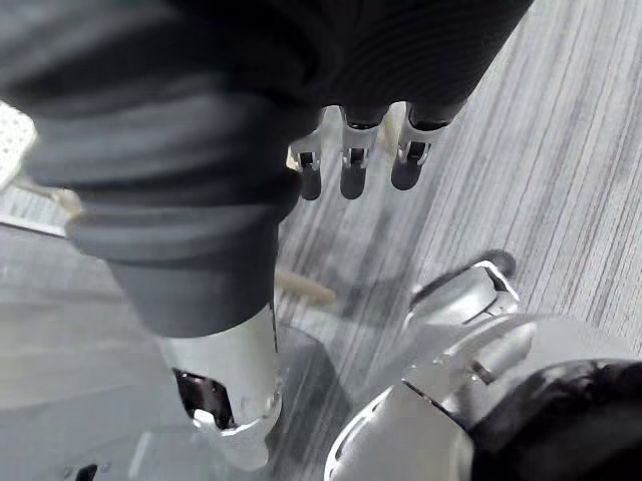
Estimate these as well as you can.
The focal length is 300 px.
What's the camera depth reading for the surface at (x=365, y=231)? Report lengths in metres. Just the number. 0.64
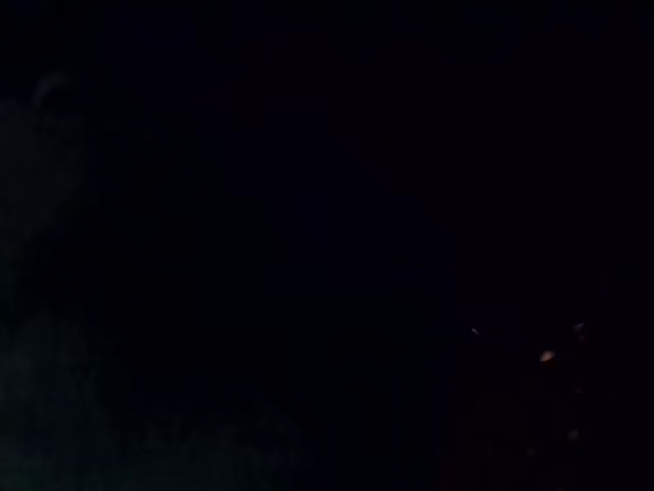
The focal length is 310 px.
What's the camera depth reading for the surface at (x=8, y=179)? Report lengths in metres. Just the number. 0.06
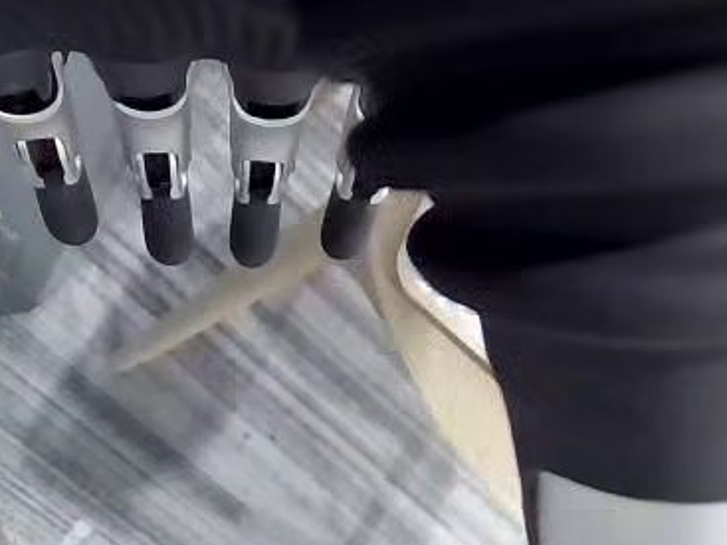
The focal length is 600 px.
What's the camera depth reading for the surface at (x=438, y=282)? Report lengths in metres. Just the number. 0.07
